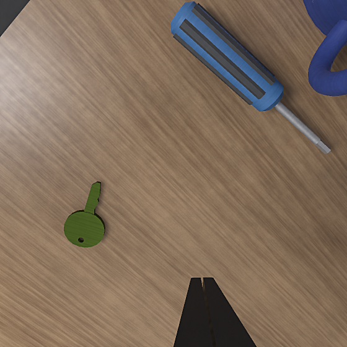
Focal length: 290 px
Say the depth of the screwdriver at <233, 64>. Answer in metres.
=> 0.148 meters
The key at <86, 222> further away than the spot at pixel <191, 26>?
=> yep
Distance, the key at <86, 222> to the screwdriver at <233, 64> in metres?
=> 0.133 meters
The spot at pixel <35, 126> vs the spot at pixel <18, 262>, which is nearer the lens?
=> the spot at pixel <35, 126>
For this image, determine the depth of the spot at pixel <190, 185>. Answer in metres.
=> 0.189 meters
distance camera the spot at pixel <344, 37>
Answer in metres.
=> 0.140 meters
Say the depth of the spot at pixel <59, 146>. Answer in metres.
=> 0.179 meters
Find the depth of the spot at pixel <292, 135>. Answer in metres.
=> 0.181 meters
